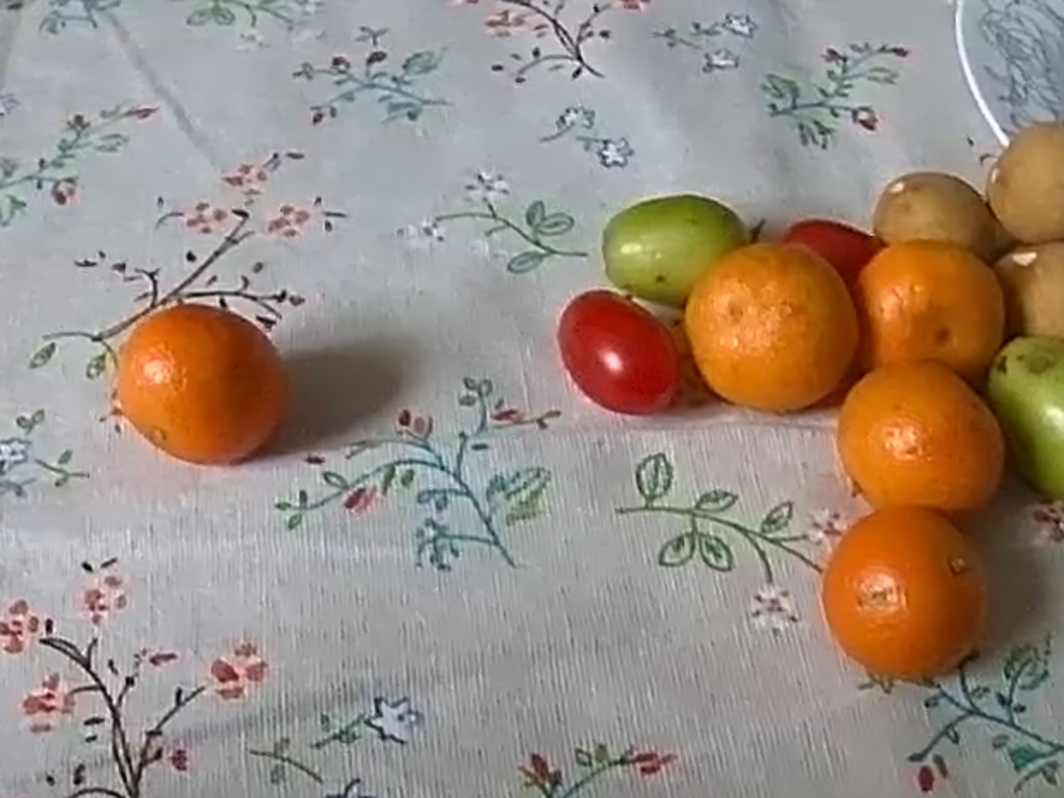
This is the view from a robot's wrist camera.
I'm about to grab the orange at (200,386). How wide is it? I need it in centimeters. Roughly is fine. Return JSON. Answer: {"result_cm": 3}
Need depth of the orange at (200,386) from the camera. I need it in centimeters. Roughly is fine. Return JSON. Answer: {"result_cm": 24}
